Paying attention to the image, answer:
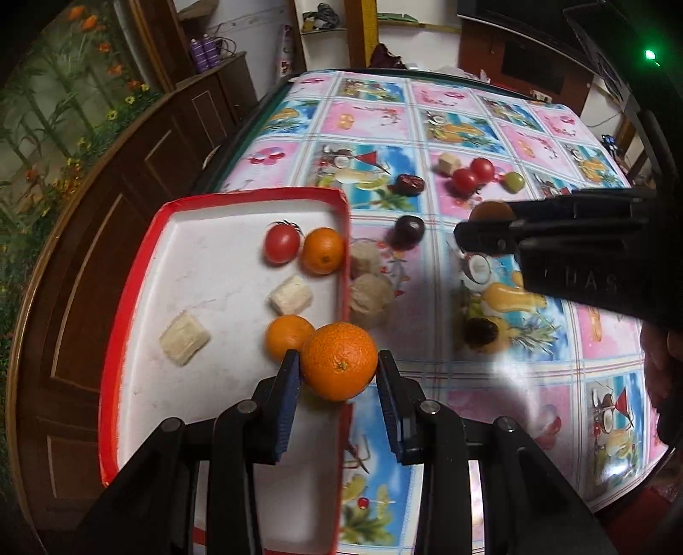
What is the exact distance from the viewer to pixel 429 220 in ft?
0.77

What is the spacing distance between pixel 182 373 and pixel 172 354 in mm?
23

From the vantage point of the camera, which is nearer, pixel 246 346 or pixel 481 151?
pixel 246 346

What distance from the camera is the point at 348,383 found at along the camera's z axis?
0.10m

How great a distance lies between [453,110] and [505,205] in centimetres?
34.8

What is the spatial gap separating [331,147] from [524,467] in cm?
34.4

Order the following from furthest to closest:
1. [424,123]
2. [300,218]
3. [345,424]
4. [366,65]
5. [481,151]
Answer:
[366,65], [424,123], [481,151], [300,218], [345,424]

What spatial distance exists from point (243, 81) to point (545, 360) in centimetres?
171.9

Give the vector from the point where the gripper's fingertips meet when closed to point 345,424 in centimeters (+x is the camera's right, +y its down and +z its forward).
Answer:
(0.4, 4.3, 0.7)

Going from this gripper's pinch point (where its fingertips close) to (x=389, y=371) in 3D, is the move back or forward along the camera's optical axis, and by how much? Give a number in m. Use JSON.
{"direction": "back", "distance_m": 0.034}

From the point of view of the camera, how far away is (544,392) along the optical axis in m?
0.15

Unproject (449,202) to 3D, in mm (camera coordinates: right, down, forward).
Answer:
(114, -89, 244)

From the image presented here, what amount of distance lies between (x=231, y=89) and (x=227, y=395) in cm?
149.4

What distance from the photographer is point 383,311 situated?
0.17m

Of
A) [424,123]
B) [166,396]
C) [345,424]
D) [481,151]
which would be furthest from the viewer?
[424,123]

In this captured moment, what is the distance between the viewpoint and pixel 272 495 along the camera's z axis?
131 millimetres

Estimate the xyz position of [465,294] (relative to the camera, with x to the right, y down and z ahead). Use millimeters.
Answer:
(104, 5, 197)

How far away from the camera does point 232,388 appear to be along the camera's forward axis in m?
0.17

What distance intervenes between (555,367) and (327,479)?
0.649 feet

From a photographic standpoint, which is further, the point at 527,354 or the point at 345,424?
the point at 527,354

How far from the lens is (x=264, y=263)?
0.713 ft

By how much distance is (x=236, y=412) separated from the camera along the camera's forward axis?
0.228ft

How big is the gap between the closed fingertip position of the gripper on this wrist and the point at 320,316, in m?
0.07

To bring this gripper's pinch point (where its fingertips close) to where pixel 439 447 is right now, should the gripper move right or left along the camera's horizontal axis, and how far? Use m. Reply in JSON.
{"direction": "right", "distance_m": 0.026}

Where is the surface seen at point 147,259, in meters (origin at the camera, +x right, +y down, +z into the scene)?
(-0.188, -0.028, 0.207)

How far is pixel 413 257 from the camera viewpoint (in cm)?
21.8

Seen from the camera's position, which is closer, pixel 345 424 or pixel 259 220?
pixel 345 424
